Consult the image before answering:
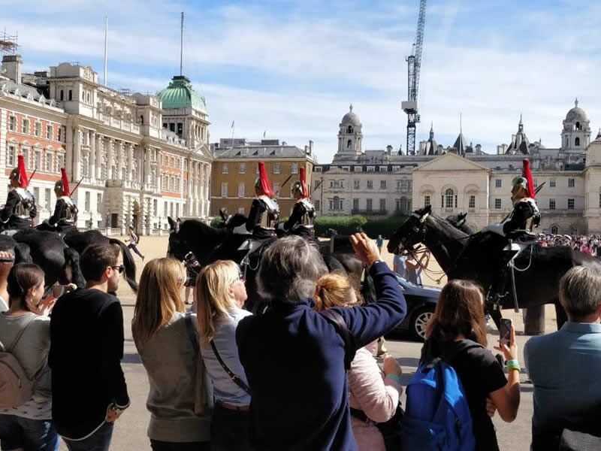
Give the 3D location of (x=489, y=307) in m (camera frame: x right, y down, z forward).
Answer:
(2.44, 1.07, 8.98)

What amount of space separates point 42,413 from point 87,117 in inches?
2596

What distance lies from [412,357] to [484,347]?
22.0 feet

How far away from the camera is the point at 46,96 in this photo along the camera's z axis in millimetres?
66861

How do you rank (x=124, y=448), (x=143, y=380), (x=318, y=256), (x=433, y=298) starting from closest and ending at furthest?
(x=318, y=256), (x=124, y=448), (x=143, y=380), (x=433, y=298)

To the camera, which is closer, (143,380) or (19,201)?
(143,380)

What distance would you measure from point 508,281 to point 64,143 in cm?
6167

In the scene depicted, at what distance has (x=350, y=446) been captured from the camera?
3.03 m

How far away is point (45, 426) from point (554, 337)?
2938mm

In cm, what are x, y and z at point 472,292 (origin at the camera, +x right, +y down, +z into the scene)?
(85, 33, 342)

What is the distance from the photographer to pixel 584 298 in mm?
3323

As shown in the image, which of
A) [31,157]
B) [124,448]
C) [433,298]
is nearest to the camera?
[124,448]

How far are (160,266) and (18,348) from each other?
1056 millimetres

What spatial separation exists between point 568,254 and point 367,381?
21.8ft

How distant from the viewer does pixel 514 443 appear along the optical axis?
621 centimetres

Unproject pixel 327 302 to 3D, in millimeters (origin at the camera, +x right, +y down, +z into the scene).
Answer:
(134, 391, 3464)

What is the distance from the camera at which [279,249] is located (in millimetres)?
3057

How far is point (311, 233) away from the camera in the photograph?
11.5 meters

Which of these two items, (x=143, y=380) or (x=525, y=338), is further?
(x=525, y=338)

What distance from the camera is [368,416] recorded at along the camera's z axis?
3312mm

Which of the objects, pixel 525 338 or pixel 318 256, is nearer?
pixel 318 256

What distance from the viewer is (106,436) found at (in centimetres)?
395

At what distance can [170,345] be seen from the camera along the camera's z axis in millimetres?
3682
